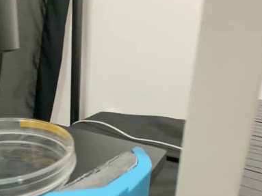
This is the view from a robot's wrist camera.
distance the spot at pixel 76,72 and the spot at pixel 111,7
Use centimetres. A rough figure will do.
Approximately 26 centimetres
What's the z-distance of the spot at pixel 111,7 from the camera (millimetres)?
Approximately 1020 millimetres
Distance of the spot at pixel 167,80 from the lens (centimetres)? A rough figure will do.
Approximately 99 centimetres
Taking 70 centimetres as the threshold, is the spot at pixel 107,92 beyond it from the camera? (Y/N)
Y
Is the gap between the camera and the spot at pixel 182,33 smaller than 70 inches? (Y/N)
Y
